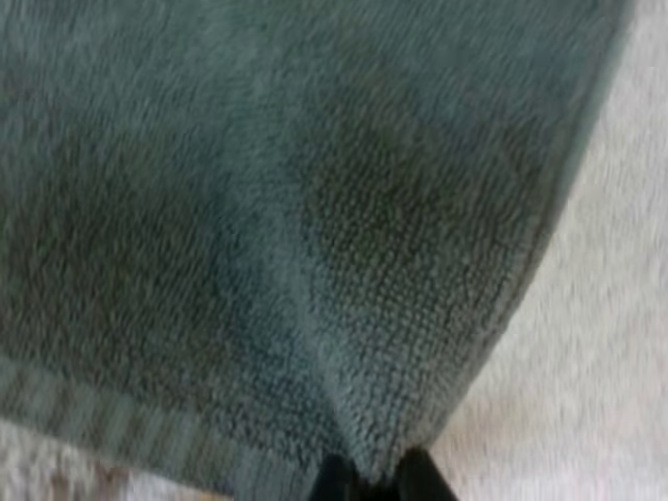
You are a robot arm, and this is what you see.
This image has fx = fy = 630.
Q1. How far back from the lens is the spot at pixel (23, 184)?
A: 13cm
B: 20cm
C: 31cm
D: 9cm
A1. A

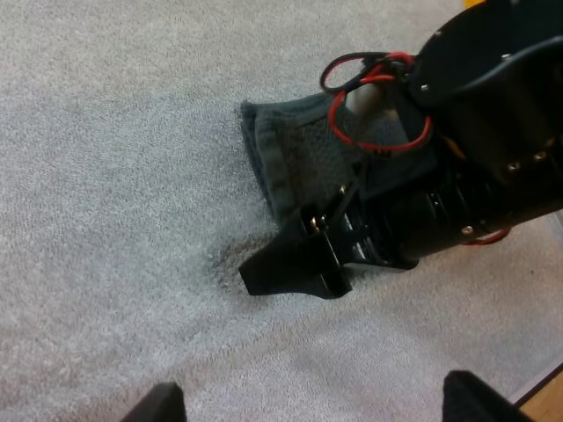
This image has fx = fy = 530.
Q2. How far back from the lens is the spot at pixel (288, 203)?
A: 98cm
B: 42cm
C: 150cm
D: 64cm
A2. B

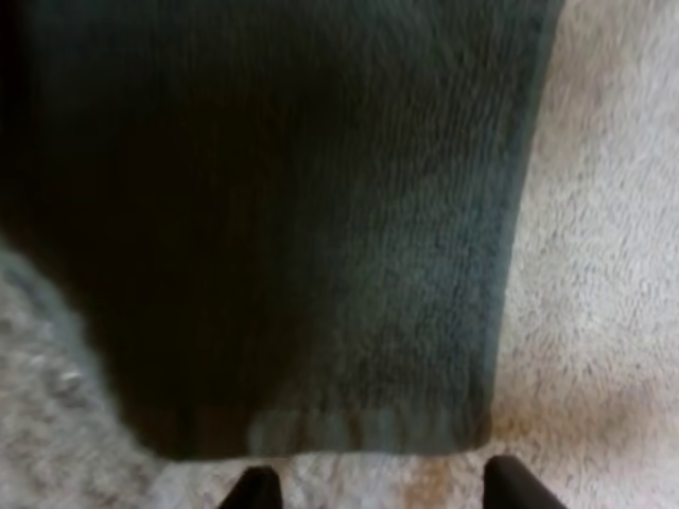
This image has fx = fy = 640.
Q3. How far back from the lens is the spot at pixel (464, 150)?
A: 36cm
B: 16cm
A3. B

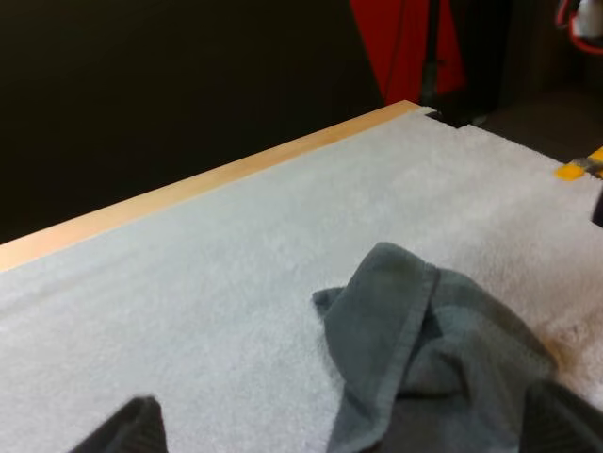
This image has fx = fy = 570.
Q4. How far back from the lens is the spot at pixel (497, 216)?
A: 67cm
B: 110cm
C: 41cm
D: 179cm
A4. A

